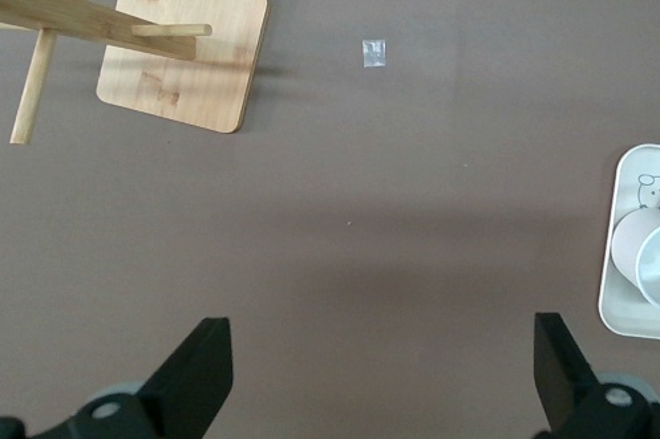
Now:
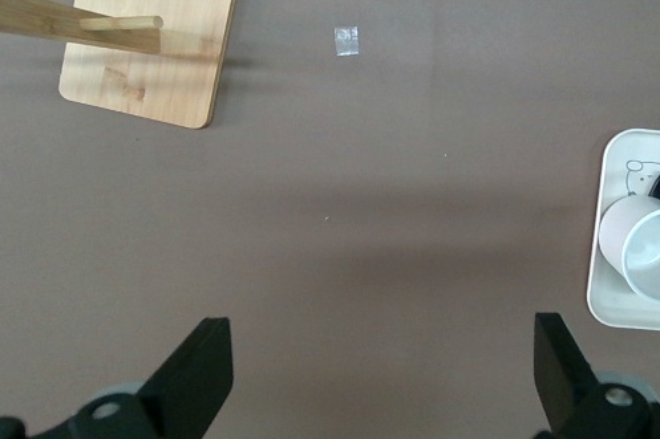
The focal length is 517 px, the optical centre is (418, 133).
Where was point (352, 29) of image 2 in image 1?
[380, 42]
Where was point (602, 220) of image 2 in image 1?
[614, 232]
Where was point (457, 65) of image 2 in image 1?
[479, 79]
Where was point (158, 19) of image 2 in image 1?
[208, 27]
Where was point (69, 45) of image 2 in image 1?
[109, 49]
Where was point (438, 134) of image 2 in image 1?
[459, 145]
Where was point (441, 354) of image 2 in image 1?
[456, 359]
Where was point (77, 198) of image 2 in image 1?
[108, 197]
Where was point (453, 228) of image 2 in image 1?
[471, 236]
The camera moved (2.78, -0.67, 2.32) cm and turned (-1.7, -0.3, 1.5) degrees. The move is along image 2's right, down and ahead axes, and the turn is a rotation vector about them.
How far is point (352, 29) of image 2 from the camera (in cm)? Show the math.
In image 1: (380, 42)
Lens distortion: small
Without the rotation = (380, 42) rotated by (1.7, 0.3, -1.5) degrees = (380, 27)
Disparity in x = 380 − 352 = 28 px
Pixels from centre = 380 − 418 = -38 px
Depth = (focal length × move right − pixels from centre × move ahead) ÷ disparity = (517 × 2.78 − (-38) × 2.32) ÷ 28 = (1437.26 − (-88.16)) ÷ 28 = 1525.42 ÷ 28 = 54.5 cm
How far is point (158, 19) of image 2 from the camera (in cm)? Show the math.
In image 1: (208, 27)
Lens distortion: small
Without the rotation = (208, 27) rotated by (1.7, 0.3, -1.5) degrees = (207, 17)
Disparity in x = 207 − 158 = 49 px
Pixels from centre = 207 − 418 = -211 px
Depth = (focal length × move right − pixels from centre × move ahead) ÷ disparity = (517 × 2.78 − (-211) × 2.32) ÷ 49 = (1437.26 − (-489.52)) ÷ 49 = 1926.78 ÷ 49 = 39.3 cm
